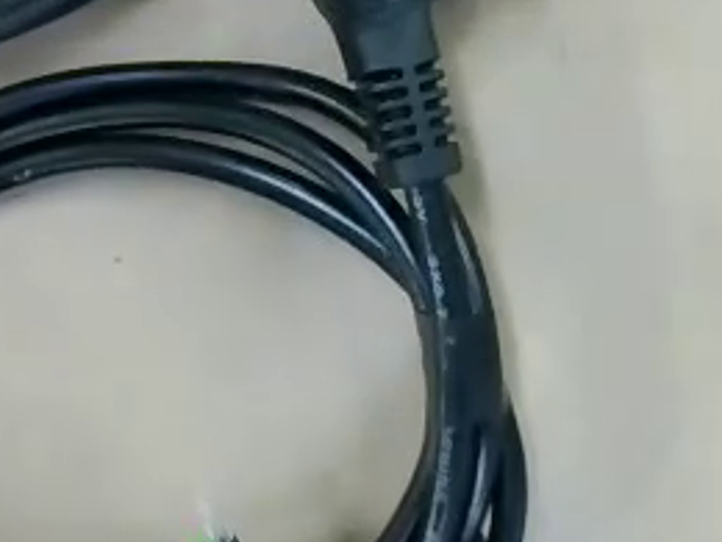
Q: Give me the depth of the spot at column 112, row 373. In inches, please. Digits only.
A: 8.2
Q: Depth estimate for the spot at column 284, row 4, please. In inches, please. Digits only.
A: 7.4
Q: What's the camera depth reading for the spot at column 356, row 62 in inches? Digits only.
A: 6.2
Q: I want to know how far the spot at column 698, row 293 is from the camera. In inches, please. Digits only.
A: 7.5
